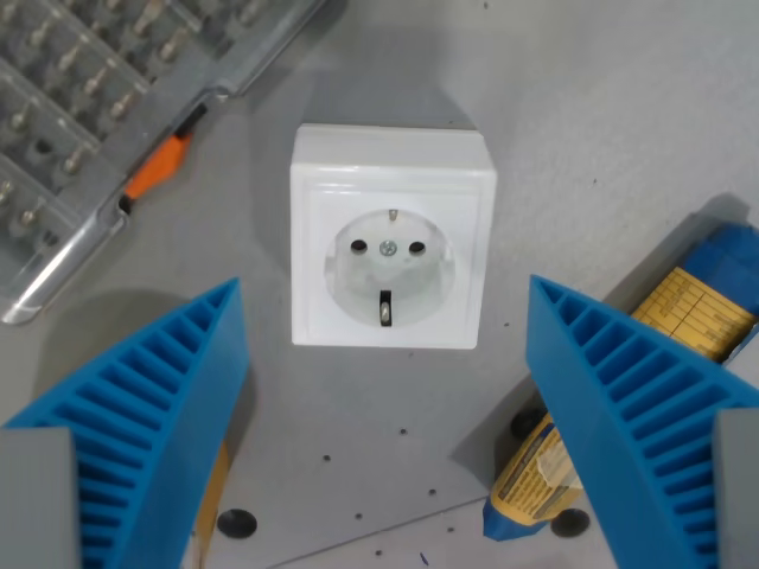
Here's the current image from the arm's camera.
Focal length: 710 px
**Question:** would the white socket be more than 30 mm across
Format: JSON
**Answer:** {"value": true}

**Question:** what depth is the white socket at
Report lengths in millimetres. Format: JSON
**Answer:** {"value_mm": 210}

